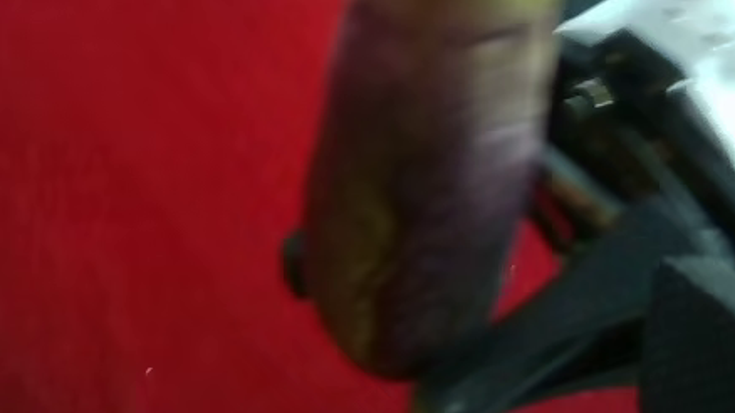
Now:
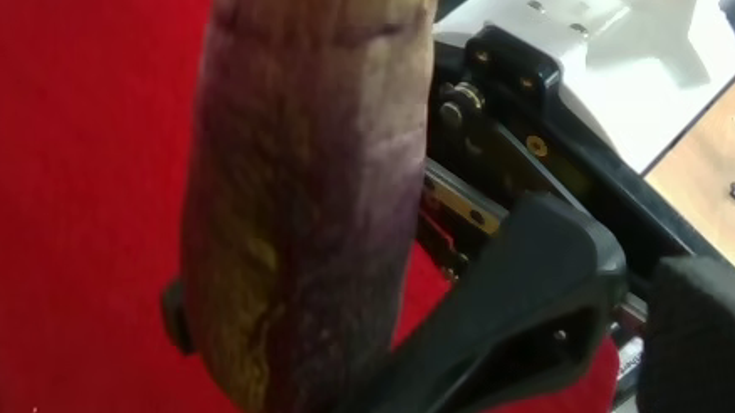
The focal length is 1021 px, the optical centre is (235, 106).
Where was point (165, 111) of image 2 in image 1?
[290, 109]
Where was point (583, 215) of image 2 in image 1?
[689, 222]
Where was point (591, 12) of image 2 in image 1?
[727, 25]
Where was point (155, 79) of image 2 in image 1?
[284, 77]
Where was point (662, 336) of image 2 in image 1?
on the gripper
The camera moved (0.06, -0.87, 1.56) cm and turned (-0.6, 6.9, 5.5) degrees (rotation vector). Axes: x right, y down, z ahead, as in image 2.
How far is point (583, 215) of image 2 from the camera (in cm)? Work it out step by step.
Same point in image 1: (689, 222)
Lens distortion: small
Corrected for the turn = (689, 222) rotated by (0.6, -6.9, -5.5) degrees = (556, 170)
Shift in y = 170 − 215 = -45 px
Pixels from centre = 170 − 106 = 64 px
Depth = (focal length × move down − pixels from centre × move ahead) ÷ shift = (1021 × (-0.87) − 64 × 1.56) ÷ (-45) = (-888.27 − 99.84) ÷ (-45) = -988.11 ÷ (-45) = 22.0 cm
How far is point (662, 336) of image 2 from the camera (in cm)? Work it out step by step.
Same point in image 1: it moves with the camera, so can't triangulate
Depth ≈ 11.5 cm
